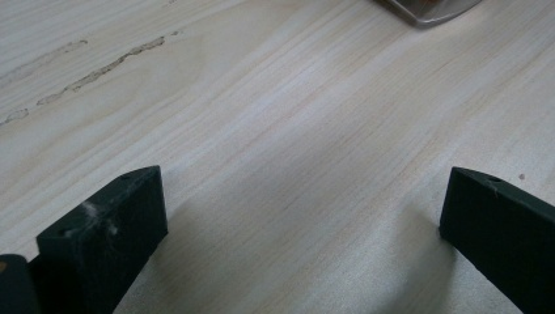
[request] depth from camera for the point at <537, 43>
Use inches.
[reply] about 5.4in
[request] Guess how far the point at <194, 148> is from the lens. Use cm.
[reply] about 11.2cm
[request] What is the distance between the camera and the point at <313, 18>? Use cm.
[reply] about 14.5cm
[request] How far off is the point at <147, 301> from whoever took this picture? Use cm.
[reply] about 8.8cm
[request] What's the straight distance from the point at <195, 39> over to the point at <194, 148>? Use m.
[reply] about 0.061m
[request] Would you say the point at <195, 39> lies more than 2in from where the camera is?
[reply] yes
